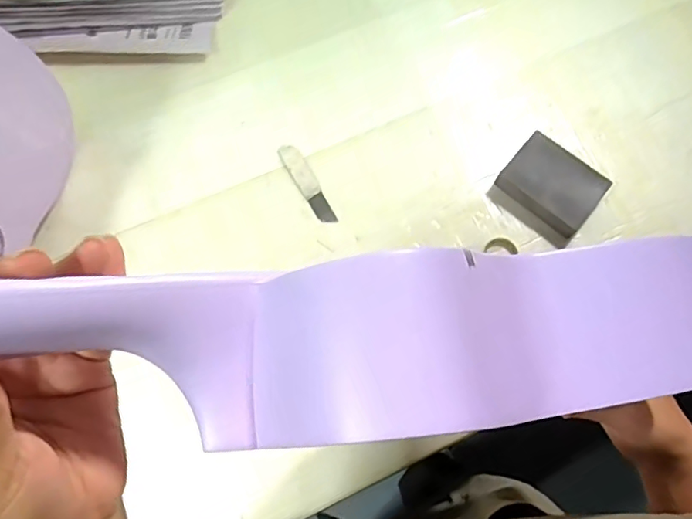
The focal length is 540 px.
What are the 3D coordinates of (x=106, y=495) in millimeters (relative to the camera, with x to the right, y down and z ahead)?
(-97, 96, 228)

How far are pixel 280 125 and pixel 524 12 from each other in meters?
0.311

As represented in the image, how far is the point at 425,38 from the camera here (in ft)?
2.053

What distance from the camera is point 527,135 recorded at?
57.3 cm

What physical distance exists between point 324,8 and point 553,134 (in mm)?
306

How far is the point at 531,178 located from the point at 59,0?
554 millimetres

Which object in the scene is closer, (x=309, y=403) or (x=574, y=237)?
(x=309, y=403)

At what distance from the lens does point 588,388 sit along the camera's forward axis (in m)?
0.225

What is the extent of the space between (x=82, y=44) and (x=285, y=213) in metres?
0.310

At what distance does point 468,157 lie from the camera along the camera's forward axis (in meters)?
0.576

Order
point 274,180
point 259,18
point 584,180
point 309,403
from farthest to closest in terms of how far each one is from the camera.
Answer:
point 259,18, point 274,180, point 584,180, point 309,403

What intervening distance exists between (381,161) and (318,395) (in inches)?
16.56

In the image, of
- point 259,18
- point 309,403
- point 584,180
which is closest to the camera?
point 309,403

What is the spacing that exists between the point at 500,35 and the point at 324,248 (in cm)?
32.0

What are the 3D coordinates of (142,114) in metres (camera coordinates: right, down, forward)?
(-0.224, -0.160, 0.614)

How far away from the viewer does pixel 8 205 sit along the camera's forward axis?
1.647ft

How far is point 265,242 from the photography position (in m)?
0.555

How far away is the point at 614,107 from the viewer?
0.562 m

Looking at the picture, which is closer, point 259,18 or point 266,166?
point 266,166

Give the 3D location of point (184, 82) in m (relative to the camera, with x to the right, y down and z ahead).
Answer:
(-0.181, -0.199, 0.623)

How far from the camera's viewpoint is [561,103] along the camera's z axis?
0.580m

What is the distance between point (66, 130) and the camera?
57.4 centimetres

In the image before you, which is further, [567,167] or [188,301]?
[567,167]
